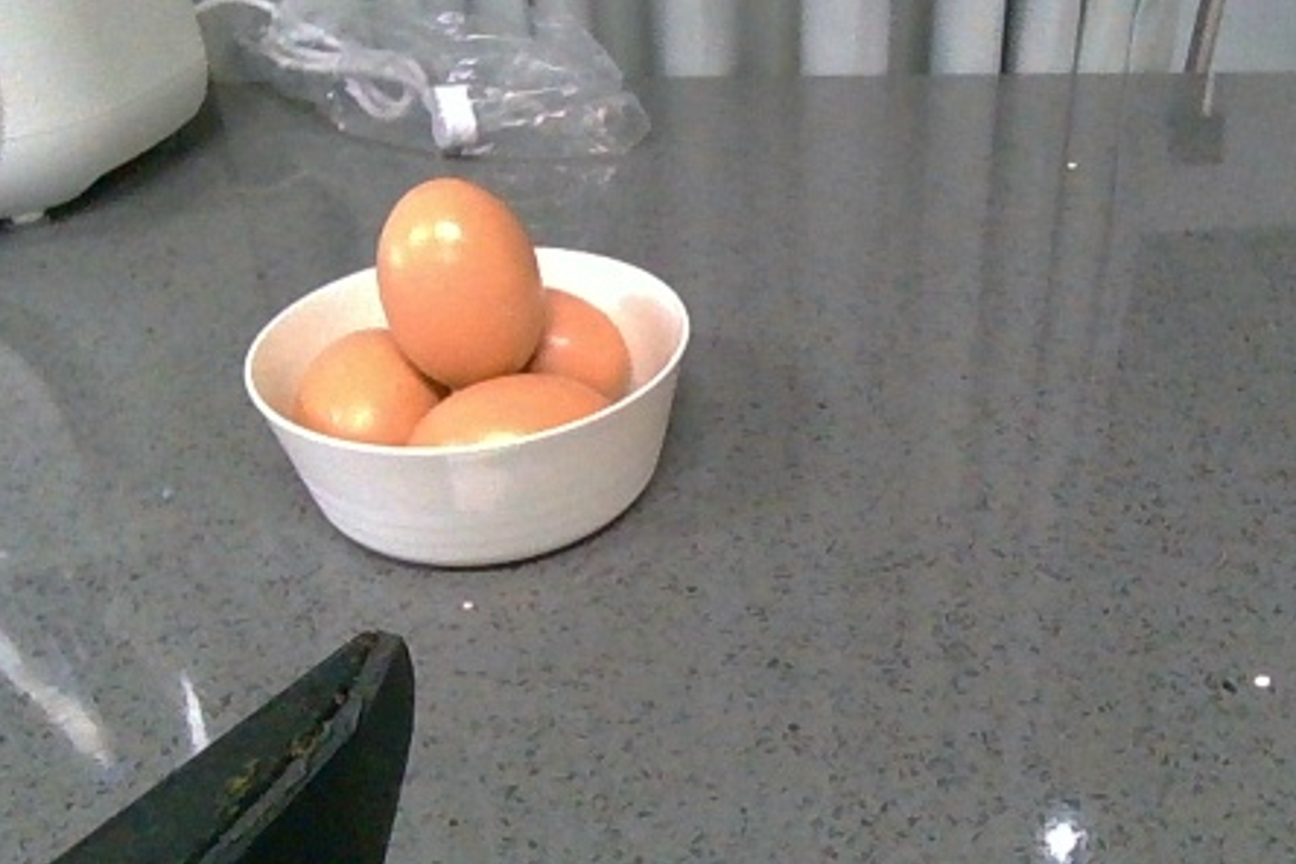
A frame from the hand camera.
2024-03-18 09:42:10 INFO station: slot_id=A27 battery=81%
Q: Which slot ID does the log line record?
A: A27
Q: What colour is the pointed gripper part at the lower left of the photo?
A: Black or very dark
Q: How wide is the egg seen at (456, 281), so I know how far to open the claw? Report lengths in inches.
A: Approx. 1.6 inches
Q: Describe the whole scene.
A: A white bowl holding brown eggs, with one resting on top of the others, sits on a shiny grey speckled surface. Behind it are a clear plastic bag with a white cable in it and part of a rounded white object. A dark pointed gripper part reaches in from the lower left.
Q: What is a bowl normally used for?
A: Holding or serving food
